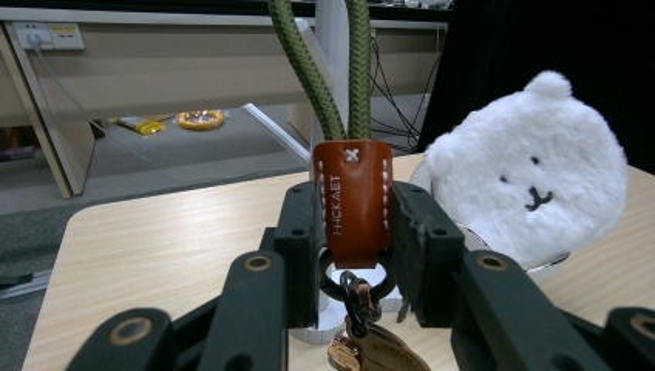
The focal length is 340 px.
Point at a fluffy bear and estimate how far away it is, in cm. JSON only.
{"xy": [533, 169], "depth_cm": 24.7}
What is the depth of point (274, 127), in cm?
19.7
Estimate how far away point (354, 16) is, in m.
0.105
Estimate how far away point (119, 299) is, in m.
0.267
